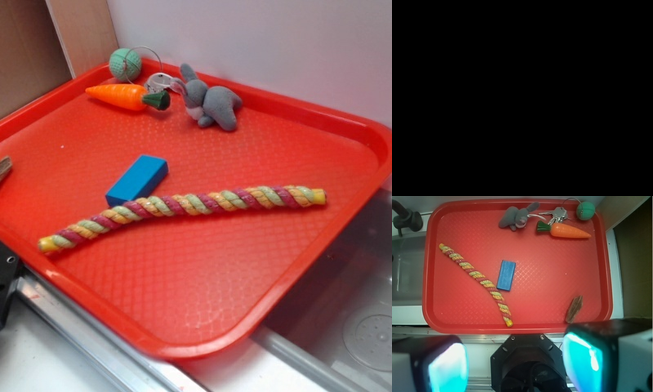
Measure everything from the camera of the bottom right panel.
camera to the blue block at column 506, row 275 distance pls
Report lengths in cm. Leave out the unit.
Answer:
28.7
Measure the blue block at column 506, row 275 for me, longest side. Report lengths in cm. Leave out the unit.
Answer:
6.3
How wide is the blue block at column 506, row 275 where the fingers would close on it in cm? Leave out the unit.
Answer:
2.9
